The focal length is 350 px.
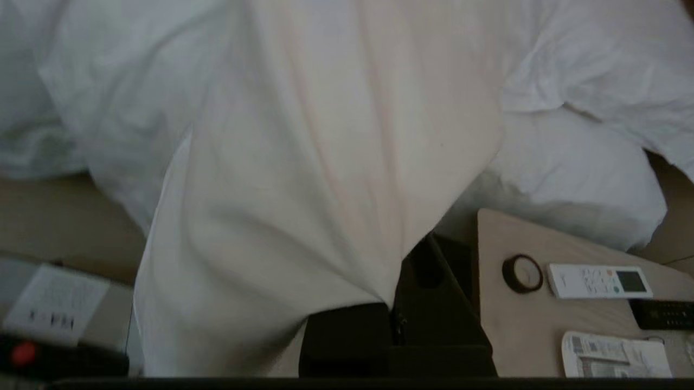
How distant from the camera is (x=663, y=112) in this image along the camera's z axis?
57.0 cm

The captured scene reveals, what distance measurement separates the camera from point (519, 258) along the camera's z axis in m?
0.512

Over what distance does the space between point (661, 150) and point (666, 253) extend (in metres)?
0.201

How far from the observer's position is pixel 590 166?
1.864ft

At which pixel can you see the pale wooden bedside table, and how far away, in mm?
(542, 325), 491 mm

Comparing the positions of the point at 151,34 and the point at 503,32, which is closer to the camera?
the point at 151,34

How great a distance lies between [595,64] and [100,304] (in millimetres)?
867

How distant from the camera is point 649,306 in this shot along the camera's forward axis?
0.549 meters

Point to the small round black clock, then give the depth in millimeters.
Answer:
[522,273], 506 millimeters

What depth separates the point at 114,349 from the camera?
54.9 centimetres

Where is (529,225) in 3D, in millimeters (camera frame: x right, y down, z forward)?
(294, 44, 563)

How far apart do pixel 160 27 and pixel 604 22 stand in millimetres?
655

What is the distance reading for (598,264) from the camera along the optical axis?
0.567m

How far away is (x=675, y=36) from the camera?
624 mm

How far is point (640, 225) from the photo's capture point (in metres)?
0.593

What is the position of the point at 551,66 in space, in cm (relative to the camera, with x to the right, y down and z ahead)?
(31.2, -20.2, 53.1)

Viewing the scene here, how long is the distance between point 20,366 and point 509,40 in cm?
93.4

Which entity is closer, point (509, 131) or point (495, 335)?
point (495, 335)

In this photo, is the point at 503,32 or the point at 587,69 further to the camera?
the point at 503,32
